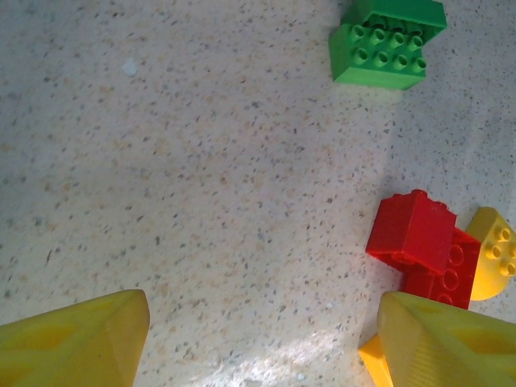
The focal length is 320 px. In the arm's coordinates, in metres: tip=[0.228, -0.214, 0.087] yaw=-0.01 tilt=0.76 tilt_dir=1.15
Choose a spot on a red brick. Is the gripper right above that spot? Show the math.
Red brick: at (416, 234)
Going straight down, the gripper lands at: (209, 287)
Gap right in the picture ≈ 0.108 m
Gap up in the picture ≈ 0.029 m
Picture right, in the arm's axes = (cos(yaw), sin(yaw)) = (cos(-0.01), sin(-0.01)) = (1.000, -0.010)
Picture up, in the arm's axes = (-sin(yaw), cos(yaw)) = (0.010, 1.000)
Move = gap right × picture right + gap up × picture up = 0.108 × (1.000, -0.010) + 0.029 × (0.010, 1.000) = (0.108, 0.028) m
New position = tip + move = (0.228, -0.214) + (0.108, 0.028) = (0.336, -0.186) m
Length of the move = √(0.108² + 0.028²) = 0.112 m
Lined up (within 0.02 m)? 0.112 ≥ 0.02, so no
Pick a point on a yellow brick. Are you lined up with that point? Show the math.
Yellow brick: at (497, 253)
Going straight down, the gripper lands at: (209, 287)
Gap right in the picture ≈ 0.186 m
Gap up in the picture ≈ 0.020 m
Picture right, in the arm's axes = (cos(yaw), sin(yaw)) = (cos(-0.01), sin(-0.01)) = (1.000, -0.010)
Picture up, in the arm's axes = (-sin(yaw), cos(yaw)) = (0.010, 1.000)
Move = gap right × picture right + gap up × picture up = 0.186 × (1.000, -0.010) + 0.020 × (0.010, 1.000) = (0.186, 0.018) m
New position = tip + move = (0.228, -0.214) + (0.186, 0.018) = (0.414, -0.196) m
Length of the move = √(0.186² + 0.018²) = 0.187 m
Lined up (within 0.02 m)? 0.187 ≥ 0.02, so no
